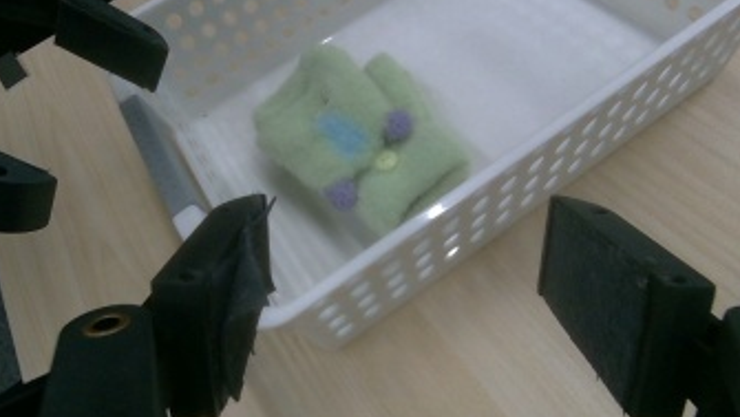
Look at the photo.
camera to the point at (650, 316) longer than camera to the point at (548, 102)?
no
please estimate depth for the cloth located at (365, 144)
It's about 23.1cm away.
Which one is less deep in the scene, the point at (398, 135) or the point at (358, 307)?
The closer one is the point at (358, 307).
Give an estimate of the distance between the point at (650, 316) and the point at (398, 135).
Around 17.4cm.
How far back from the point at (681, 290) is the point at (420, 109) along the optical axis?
It's 17.9cm deeper.
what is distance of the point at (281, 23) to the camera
Estimated at 31.3cm.
